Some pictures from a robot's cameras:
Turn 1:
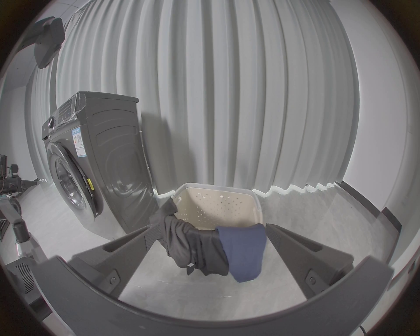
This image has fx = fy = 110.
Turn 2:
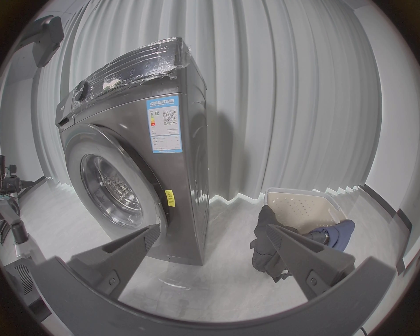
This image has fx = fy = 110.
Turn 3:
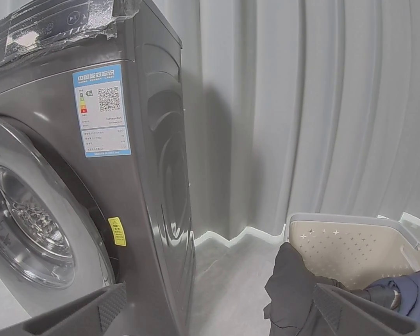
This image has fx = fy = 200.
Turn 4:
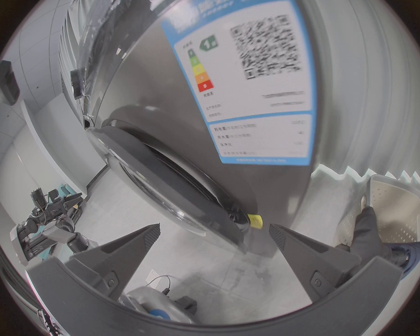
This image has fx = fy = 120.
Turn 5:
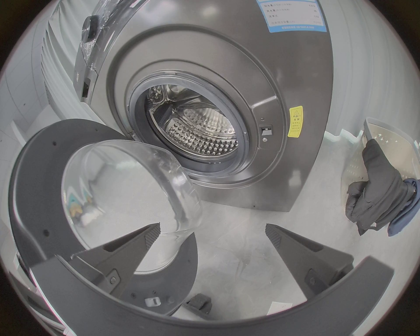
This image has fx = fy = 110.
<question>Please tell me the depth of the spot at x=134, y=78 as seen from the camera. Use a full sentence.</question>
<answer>From the lens, the spot at x=134, y=78 is about 0.155 m away.</answer>
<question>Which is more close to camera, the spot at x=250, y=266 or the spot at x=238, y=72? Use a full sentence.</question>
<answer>Of the spot at x=250, y=266 and the spot at x=238, y=72, nearest the camera position is the spot at x=238, y=72.</answer>
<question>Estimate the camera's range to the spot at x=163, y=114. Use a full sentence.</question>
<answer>The spot at x=163, y=114 lies at roughly 0.459 m from the camera.</answer>
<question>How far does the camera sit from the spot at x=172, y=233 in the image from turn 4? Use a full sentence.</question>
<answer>The distance between the lens and the spot at x=172, y=233 in the image from turn 4 is 0.727 m.</answer>
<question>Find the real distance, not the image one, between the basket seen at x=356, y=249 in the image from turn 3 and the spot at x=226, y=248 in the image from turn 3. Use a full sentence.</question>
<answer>As the crow flies, the basket seen at x=356, y=249 in the image from turn 3 to the spot at x=226, y=248 in the image from turn 3 is 0.564 m.</answer>
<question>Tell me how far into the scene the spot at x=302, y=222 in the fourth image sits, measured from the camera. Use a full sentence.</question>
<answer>Along the camera's viewing axis, the spot at x=302, y=222 in the fourth image is 0.476 m out.</answer>
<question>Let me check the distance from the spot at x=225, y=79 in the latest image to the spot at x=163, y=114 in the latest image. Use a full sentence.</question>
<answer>Measured in 3D, the distance from the spot at x=225, y=79 in the latest image to the spot at x=163, y=114 in the latest image is 0.419 m.</answer>
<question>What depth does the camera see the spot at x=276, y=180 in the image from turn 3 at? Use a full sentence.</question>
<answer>The camera's distance to the spot at x=276, y=180 in the image from turn 3 comes out to 0.863 m.</answer>
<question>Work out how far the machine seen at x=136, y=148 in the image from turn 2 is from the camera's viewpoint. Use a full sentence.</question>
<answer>In camera coordinates, the machine seen at x=136, y=148 in the image from turn 2 has a depth of 0.232 m.</answer>
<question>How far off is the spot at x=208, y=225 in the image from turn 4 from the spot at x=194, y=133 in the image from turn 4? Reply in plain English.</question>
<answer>Straight-line distance, the spot at x=194, y=133 in the image from turn 4 to the spot at x=208, y=225 in the image from turn 4: 0.083 m.</answer>
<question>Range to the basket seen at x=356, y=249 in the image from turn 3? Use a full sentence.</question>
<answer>The z-distance from the camera to the basket seen at x=356, y=249 in the image from turn 3 is 0.522 m.</answer>
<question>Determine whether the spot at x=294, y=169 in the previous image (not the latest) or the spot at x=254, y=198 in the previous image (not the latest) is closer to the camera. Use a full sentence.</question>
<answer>Comparing the spot at x=294, y=169 in the previous image (not the latest) and the spot at x=254, y=198 in the previous image (not the latest), the smaller distance from the camera belongs to the spot at x=294, y=169 in the previous image (not the latest).</answer>
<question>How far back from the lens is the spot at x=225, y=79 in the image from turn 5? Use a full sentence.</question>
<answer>The spot at x=225, y=79 in the image from turn 5 lies at roughly 0.129 m from the camera.</answer>
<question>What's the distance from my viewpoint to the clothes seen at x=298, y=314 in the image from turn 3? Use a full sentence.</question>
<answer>Relative to the camera, the clothes seen at x=298, y=314 in the image from turn 3 sits at a depth of 0.310 m.</answer>
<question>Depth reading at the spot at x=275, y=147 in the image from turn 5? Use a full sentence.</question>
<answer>The range from the camera to the spot at x=275, y=147 in the image from turn 5 is 0.189 m.</answer>
